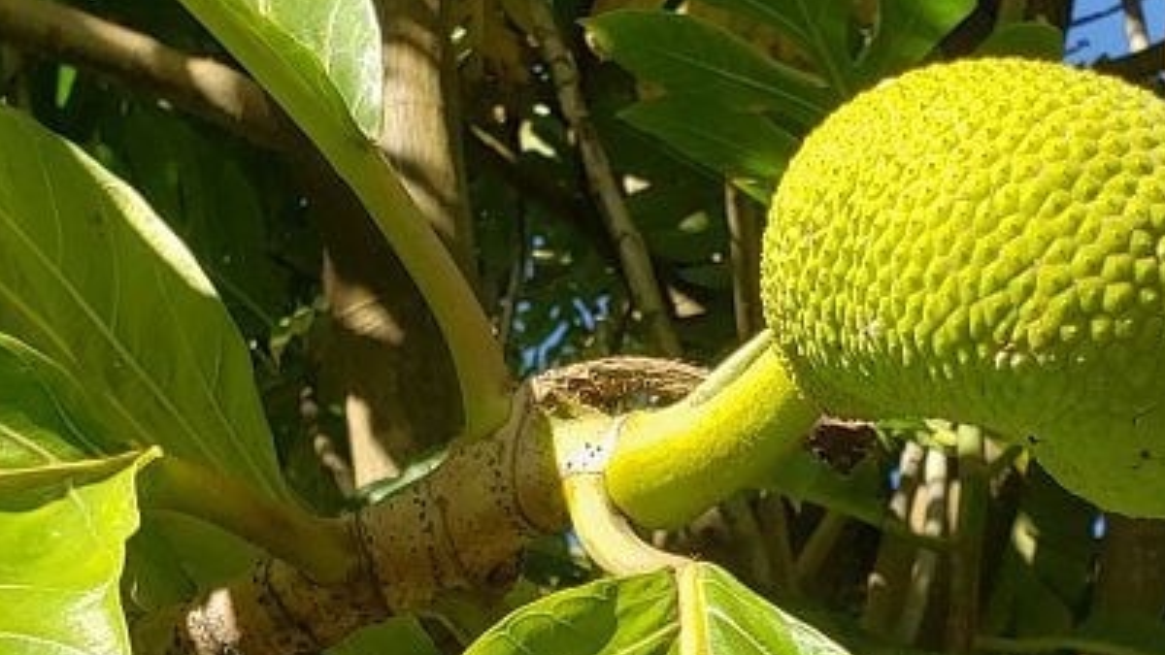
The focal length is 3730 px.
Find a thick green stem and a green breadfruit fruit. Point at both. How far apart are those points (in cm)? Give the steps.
Thick green stem: pixel (251, 516), depth ~ 90.5 cm
Green breadfruit fruit: pixel (1038, 275), depth ~ 77.4 cm
Difference in the image plane ~ 17.9 cm
Depth difference = 90.5 - 77.4 = 13.1 cm
Total distance = sqrt(difference in the image plane**2 + depth difference**2) = sqrt(17.9**2 + 13.1**2) = 22.2 cm
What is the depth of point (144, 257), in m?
0.924
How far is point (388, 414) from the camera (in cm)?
112.2
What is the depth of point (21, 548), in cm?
81.8
